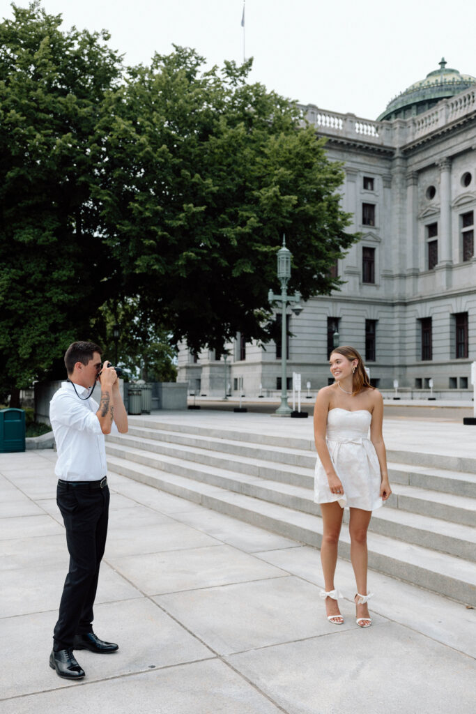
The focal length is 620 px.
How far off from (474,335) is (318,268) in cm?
2234

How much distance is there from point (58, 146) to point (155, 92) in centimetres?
436

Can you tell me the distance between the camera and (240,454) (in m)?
10.9

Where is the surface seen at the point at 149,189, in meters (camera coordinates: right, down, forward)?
(-3.12, -5.90, 21.70)

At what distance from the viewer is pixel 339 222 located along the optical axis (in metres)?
24.8

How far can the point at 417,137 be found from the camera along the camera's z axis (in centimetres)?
4762

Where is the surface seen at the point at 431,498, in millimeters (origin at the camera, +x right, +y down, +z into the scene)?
(2048, 1492, 6516)

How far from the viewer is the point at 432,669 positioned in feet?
12.5

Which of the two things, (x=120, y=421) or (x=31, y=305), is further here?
(x=31, y=305)

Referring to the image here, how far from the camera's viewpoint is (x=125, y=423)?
3.96m

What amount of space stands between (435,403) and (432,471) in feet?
82.9

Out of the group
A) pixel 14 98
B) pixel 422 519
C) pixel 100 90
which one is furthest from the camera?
pixel 100 90

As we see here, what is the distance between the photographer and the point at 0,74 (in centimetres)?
2178

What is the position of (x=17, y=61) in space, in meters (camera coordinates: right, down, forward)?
(-7.69, -10.30, 21.52)

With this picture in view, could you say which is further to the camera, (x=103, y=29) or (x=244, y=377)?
(x=244, y=377)

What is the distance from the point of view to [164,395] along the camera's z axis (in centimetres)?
2528

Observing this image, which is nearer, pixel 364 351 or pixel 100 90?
pixel 100 90

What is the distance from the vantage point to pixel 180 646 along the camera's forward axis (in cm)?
416

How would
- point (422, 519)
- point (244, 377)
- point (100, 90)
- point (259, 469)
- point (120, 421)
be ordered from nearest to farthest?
1. point (120, 421)
2. point (422, 519)
3. point (259, 469)
4. point (100, 90)
5. point (244, 377)

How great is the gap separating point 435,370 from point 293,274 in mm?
24825

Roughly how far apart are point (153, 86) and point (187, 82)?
4.05 ft

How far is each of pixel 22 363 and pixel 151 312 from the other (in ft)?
28.8

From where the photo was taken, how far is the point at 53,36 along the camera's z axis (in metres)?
22.9
